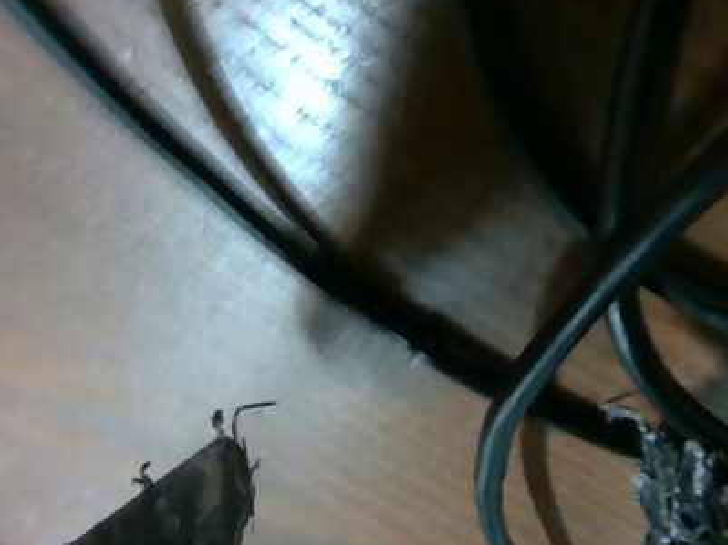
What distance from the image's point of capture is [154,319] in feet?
0.369

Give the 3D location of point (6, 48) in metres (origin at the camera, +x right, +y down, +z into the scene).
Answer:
(-0.045, -0.028, 0.080)

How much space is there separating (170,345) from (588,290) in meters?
0.080

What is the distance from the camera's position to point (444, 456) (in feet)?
0.380

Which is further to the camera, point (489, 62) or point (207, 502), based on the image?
point (207, 502)

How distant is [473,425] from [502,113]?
0.203ft

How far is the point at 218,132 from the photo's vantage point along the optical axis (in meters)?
0.079

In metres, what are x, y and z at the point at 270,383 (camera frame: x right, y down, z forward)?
(-0.017, 0.021, 0.116)

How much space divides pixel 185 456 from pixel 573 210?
118 millimetres

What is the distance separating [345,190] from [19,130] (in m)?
0.048

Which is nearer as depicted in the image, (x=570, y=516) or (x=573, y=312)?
(x=573, y=312)

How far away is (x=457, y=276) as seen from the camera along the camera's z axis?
0.272ft

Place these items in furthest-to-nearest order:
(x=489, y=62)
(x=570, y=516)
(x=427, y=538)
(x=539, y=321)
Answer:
(x=427, y=538) → (x=570, y=516) → (x=539, y=321) → (x=489, y=62)

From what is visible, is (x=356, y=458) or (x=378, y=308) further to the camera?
(x=356, y=458)

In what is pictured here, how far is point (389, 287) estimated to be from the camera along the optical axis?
89mm

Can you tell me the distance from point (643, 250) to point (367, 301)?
4.2 cm

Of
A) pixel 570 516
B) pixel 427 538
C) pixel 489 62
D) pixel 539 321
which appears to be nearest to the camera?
pixel 489 62

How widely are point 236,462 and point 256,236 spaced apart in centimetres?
3.8

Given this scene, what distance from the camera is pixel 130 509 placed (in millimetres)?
78

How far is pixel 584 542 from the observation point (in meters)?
0.124

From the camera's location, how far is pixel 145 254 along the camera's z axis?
0.100 metres

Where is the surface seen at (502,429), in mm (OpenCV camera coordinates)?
(21, 24, 88)

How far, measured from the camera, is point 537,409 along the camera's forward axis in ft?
0.312
